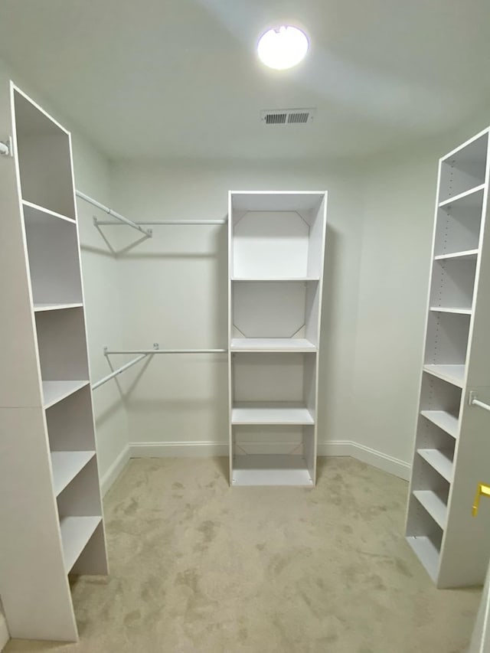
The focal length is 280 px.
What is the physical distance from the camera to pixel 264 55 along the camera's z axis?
118 centimetres

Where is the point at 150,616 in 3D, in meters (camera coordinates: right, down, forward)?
(-0.44, 1.35, 1.30)

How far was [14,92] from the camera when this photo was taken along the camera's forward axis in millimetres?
877

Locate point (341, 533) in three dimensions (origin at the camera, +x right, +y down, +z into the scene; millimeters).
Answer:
(600, 1297, 1750)

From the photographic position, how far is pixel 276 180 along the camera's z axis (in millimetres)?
2191

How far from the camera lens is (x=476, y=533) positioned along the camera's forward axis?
137 centimetres

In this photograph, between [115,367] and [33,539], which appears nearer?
[33,539]

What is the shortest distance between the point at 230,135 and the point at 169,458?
258 cm

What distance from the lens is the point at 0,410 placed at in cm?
103

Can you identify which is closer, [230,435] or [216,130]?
[216,130]

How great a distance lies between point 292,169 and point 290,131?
427 mm

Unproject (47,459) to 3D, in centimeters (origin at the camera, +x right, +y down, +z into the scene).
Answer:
(-74, 50, 105)

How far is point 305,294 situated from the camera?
2.29 m

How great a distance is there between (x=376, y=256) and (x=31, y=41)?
226 cm

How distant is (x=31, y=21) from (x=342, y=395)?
2.76m

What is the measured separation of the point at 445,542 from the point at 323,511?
0.73 m

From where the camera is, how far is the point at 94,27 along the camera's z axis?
41.7 inches

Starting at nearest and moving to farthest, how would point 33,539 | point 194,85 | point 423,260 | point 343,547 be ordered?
point 33,539 < point 194,85 < point 343,547 < point 423,260

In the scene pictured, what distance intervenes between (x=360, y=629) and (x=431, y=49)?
2.51 metres

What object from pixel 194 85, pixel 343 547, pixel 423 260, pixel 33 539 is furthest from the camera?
pixel 423 260

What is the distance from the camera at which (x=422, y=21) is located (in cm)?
102

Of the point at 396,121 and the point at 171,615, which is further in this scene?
the point at 396,121

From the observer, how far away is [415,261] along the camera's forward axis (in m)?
2.04
